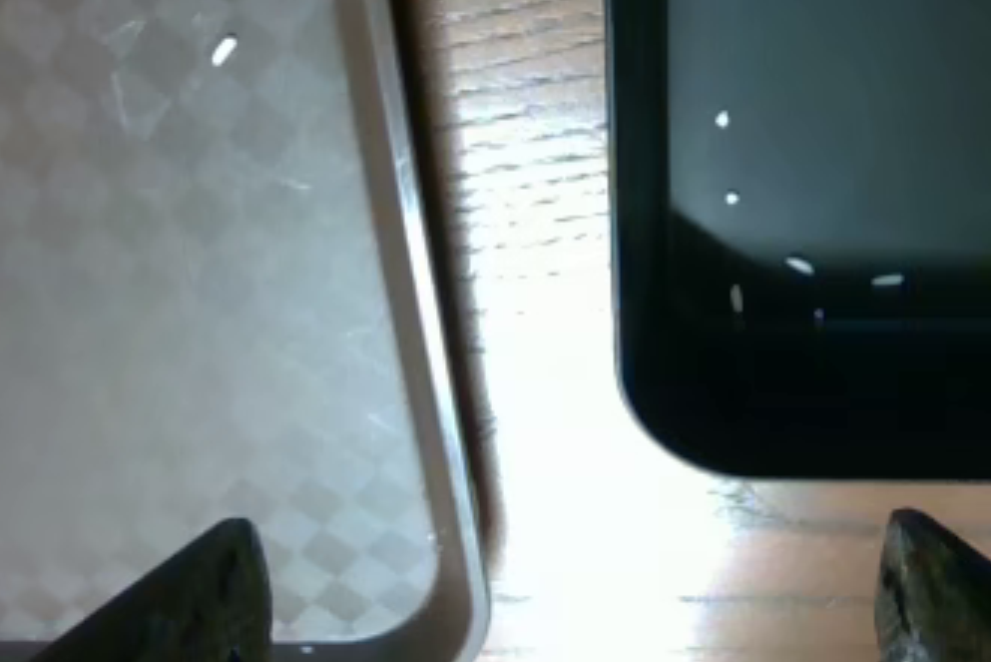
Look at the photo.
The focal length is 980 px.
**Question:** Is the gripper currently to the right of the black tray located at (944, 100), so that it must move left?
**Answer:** no

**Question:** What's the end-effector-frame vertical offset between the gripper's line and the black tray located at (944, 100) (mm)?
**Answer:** That's 19 millimeters up, gripper frame.

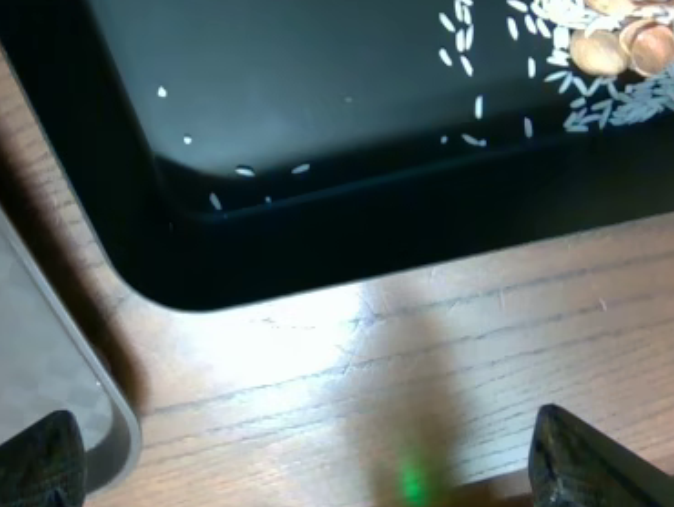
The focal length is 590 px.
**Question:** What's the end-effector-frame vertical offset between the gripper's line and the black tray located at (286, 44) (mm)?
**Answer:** That's 52 millimeters up, gripper frame.

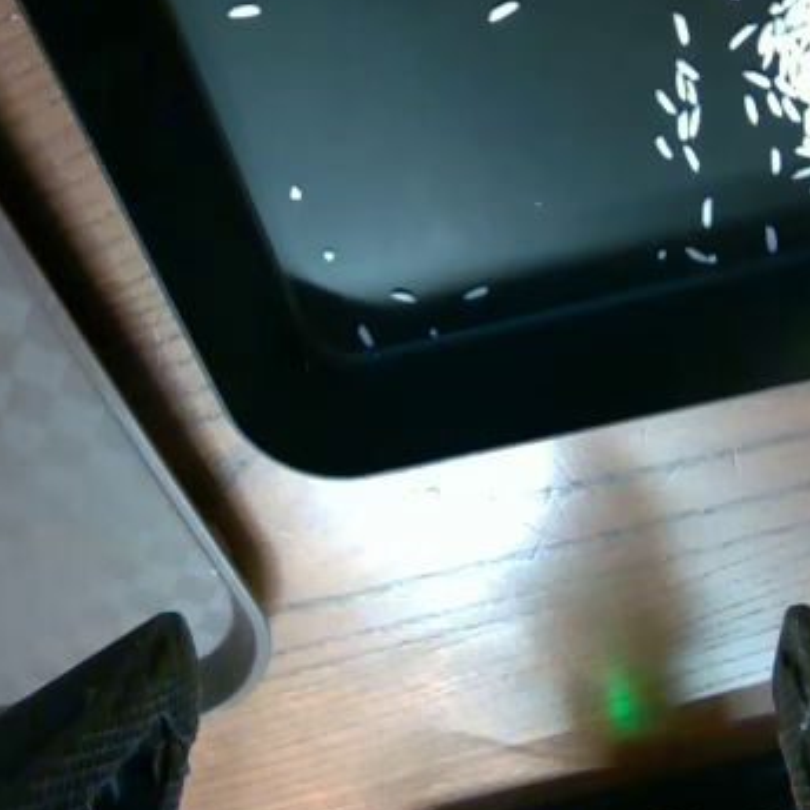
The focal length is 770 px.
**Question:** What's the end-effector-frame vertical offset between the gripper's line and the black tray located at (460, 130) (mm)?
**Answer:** That's 54 millimeters up, gripper frame.

